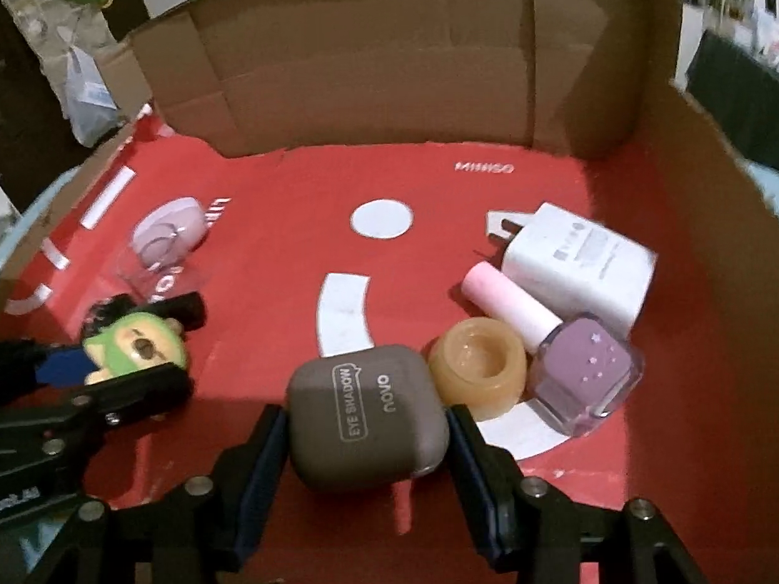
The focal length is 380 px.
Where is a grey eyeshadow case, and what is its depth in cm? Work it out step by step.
Location: (365, 413)
Opposite edges: (288, 435), (443, 405)
Size in the image = sqrt((443 - 288)^2 + (435 - 405)^2) = 158 px
Actual size: about 4.8 cm
Distance from the camera = focal length * actual size / size in the image = 380 * 4.8 / 158 = 11.5 cm
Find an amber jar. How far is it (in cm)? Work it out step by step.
Location: (478, 372)
Opposite edges: (463, 320), (497, 417)
Size in the image = sqrt((497 - 463)^2 + (417 - 320)^2) = 103 px
Actual size: about 3.7 cm
Distance from the camera = focal length * actual size / size in the image = 380 * 3.7 / 103 = 13.7 cm
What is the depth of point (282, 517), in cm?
12.1
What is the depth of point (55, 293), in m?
0.190
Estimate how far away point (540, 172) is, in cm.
20.4
